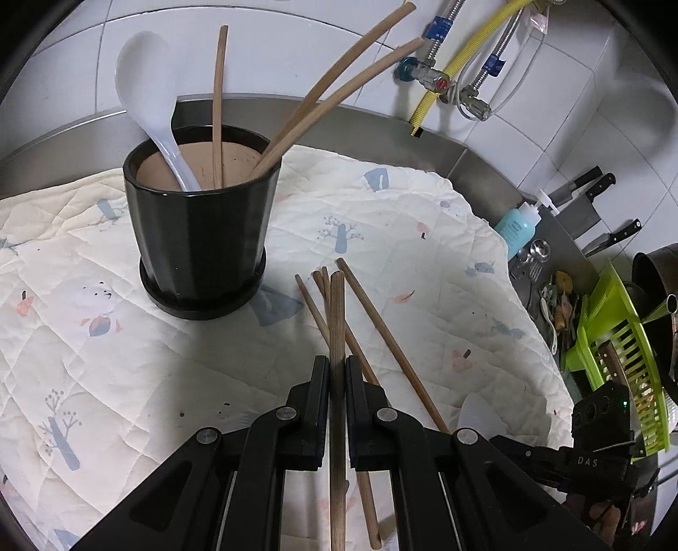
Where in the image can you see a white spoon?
(144, 89)

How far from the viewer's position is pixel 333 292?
14.4cm

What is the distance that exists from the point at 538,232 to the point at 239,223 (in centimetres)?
72.9

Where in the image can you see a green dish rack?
[623, 352]

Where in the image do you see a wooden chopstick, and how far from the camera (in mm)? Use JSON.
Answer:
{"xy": [337, 322], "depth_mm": 134}

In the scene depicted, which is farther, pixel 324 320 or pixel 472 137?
pixel 472 137

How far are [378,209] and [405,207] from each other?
0.06 meters

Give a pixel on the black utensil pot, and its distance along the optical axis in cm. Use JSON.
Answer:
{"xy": [199, 237], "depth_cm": 12.5}

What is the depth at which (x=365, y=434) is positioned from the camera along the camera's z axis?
0.07 meters

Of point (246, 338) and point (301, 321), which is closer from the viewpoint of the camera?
point (246, 338)

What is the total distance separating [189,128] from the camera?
14.2 cm

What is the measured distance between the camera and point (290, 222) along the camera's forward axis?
0.27 metres

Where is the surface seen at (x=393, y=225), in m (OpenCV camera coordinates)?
(0.072, -0.092, 0.336)

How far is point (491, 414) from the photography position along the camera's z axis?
0.21 m

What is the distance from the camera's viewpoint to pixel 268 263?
0.23 metres

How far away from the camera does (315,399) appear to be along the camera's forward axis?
0.287 ft

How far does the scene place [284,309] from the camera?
8.35 inches

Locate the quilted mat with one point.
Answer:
(85, 365)

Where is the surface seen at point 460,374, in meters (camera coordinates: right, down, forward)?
(0.120, 0.079, 0.231)

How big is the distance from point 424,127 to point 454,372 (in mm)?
414

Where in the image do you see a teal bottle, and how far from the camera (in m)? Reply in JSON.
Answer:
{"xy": [519, 225], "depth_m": 0.380}

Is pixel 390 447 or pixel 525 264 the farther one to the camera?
pixel 525 264

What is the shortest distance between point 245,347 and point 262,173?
0.398ft
